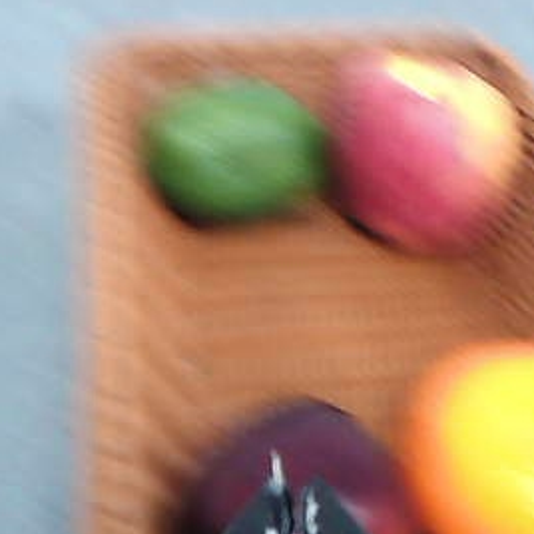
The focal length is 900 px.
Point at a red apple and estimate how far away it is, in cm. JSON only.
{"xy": [429, 144], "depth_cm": 35.1}
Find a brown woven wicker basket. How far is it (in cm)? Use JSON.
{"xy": [218, 323], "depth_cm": 36.1}
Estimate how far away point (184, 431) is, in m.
0.306
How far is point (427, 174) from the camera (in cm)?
35.4
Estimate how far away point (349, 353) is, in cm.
35.5
